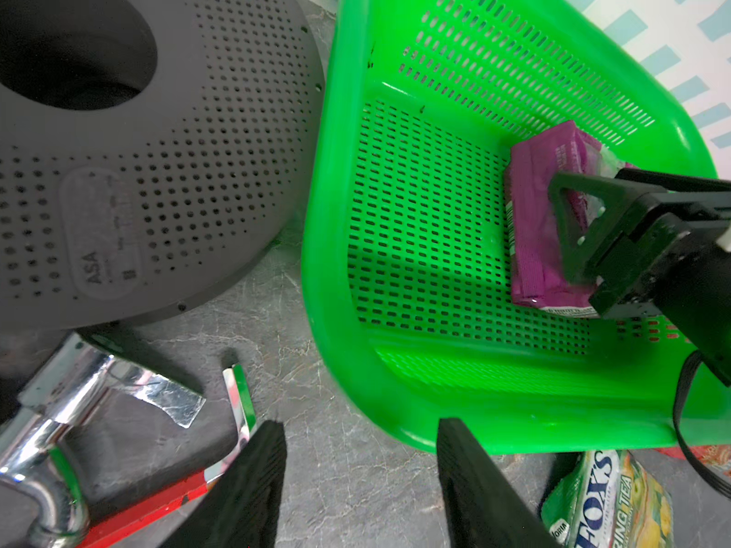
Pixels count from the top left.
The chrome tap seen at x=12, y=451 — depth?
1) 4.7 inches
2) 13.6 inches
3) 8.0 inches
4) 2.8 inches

1)

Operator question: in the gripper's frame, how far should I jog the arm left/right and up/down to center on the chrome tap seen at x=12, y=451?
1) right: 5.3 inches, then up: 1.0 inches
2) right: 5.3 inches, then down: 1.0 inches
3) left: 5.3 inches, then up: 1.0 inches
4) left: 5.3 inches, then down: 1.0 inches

4)

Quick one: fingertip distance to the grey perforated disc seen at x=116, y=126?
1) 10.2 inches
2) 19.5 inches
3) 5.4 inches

3)

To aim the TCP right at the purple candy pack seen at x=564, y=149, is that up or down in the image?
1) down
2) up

2)

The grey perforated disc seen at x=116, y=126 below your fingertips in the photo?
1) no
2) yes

1)

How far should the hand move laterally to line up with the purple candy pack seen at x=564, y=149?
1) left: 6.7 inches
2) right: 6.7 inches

2)

